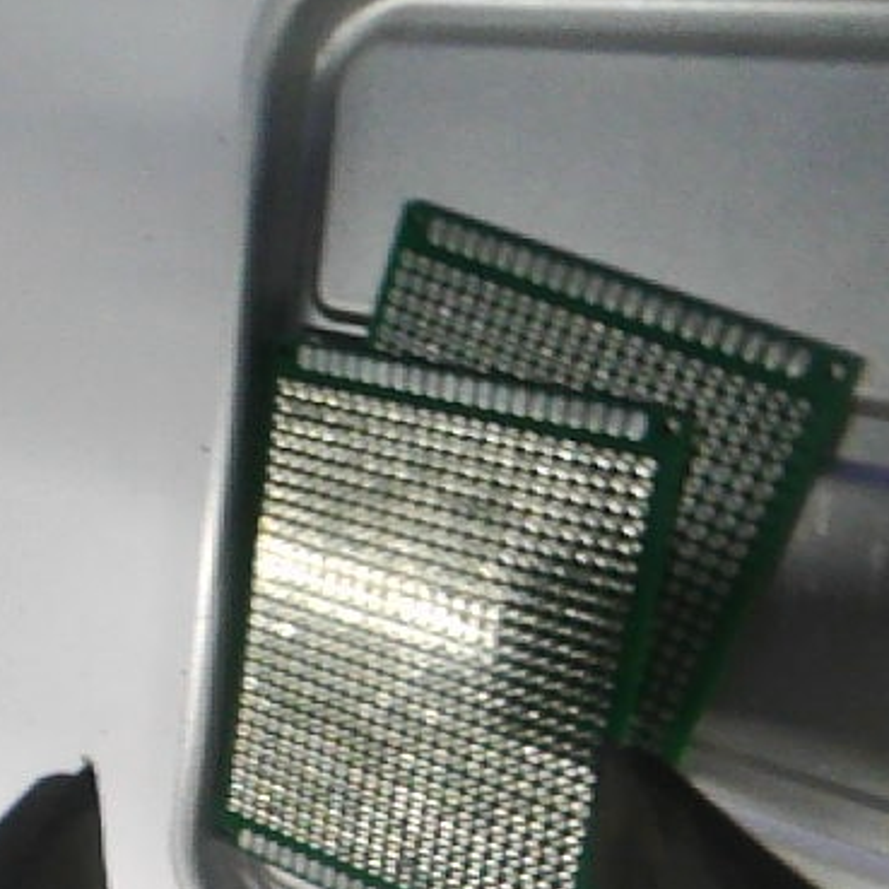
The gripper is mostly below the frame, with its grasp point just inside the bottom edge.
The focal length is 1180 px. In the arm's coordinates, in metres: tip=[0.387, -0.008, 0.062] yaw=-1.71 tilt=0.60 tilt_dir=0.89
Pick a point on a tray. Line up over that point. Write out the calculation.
Tray: at (285, 124)
Going straight down, the gripper lands at: (536, 745)
Error right in the picture ≈ -0.032 m
Error up in the picture ≈ 0.084 m
Picture right, in the arm's axes = (cos(yaw), sin(yaw)) = (cos(-1.71), sin(-1.71)) = (-0.139, -0.990)
Picture up, in the arm's axes = (-sin(yaw), cos(yaw)) = (0.990, -0.139)
Move = error right × picture right + error up × picture up = -0.032 × (-0.139, -0.990) + 0.084 × (0.990, -0.139) = (0.088, 0.020) m
New position = tip + move = (0.387, -0.008) + (0.088, 0.020) = (0.475, 0.012) m
Distance to move = √(0.088² + 0.020²) = 0.090 m
Lined up before the move (within 0.02 m)? 0.090 ≥ 0.02, so no
